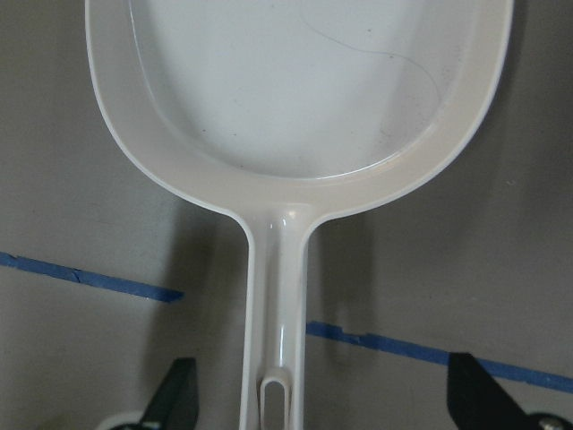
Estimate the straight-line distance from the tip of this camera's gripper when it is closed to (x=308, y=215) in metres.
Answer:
0.079

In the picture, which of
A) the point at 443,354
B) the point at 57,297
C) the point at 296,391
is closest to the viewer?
the point at 296,391

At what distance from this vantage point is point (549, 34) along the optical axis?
0.774 ft

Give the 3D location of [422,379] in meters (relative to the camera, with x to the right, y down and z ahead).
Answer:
(0.089, 0.109, 0.277)

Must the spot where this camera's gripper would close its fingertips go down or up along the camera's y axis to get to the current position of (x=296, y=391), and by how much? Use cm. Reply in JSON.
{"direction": "down", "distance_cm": 2.9}

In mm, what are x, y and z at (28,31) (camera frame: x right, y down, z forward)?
(-174, -123, 276)

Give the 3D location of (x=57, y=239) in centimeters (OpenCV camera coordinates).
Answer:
(-16.5, 1.8, 29.7)

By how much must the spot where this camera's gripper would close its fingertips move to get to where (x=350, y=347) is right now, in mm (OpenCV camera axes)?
(30, 31, 120)

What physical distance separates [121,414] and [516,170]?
0.322m

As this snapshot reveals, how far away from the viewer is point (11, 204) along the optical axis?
0.298 meters

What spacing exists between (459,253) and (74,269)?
264mm

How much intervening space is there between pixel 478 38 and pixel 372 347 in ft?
0.646

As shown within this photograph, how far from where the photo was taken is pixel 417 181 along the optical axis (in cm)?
19.9

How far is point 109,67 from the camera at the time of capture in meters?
0.235

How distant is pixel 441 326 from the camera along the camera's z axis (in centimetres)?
27.0

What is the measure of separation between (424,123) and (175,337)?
219 mm

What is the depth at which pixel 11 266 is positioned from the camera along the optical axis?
0.306 metres

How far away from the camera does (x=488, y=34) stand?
0.214 m

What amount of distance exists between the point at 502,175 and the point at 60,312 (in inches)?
12.48

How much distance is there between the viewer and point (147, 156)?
0.746 feet

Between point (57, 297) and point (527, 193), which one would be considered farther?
point (57, 297)

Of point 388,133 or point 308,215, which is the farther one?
point 388,133

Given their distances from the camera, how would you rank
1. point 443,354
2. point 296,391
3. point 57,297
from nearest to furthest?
point 296,391 → point 443,354 → point 57,297

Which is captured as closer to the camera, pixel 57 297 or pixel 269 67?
pixel 269 67

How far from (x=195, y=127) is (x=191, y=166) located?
1.17 inches

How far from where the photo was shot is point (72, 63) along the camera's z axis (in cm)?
27.6

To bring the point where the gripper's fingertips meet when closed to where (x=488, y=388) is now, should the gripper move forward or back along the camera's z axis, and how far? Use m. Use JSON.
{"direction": "back", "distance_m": 0.040}
